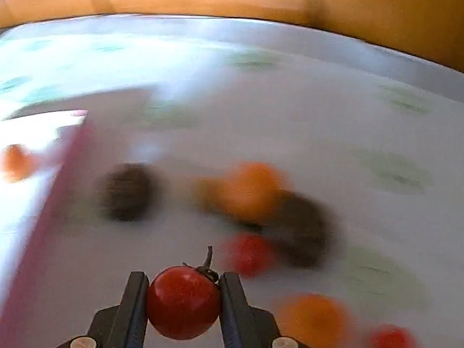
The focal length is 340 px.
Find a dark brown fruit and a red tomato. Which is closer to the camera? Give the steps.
Dark brown fruit: at (130, 189), depth ≈ 23.3 cm
Red tomato: at (394, 344), depth ≈ 14.3 cm
Compare the depths: 14.3 < 23.3
Closer to the camera: red tomato
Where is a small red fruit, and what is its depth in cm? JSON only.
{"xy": [182, 294], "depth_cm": 10.8}
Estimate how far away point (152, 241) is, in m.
0.233
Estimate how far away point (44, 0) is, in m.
0.580
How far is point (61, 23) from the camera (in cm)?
55.2
